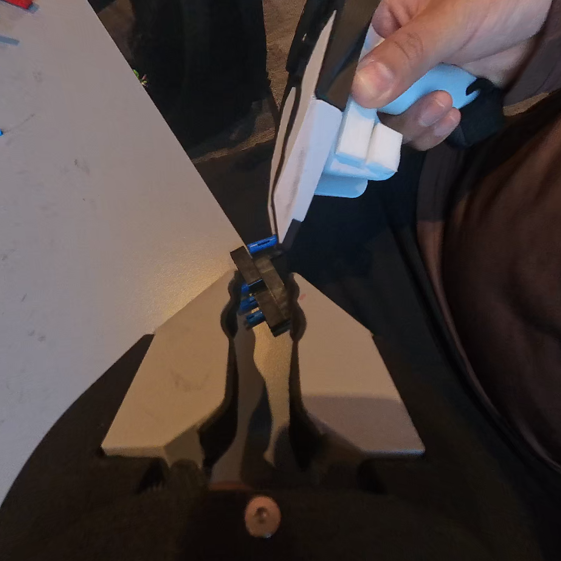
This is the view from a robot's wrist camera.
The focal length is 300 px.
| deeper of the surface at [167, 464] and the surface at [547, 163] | The surface at [547, 163] |
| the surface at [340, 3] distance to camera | 13.8 cm |
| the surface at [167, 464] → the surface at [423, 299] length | 24.1 cm |
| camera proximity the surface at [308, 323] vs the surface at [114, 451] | The surface at [114, 451] |
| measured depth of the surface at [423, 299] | 25.4 cm |
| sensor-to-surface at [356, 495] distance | 5.1 cm |
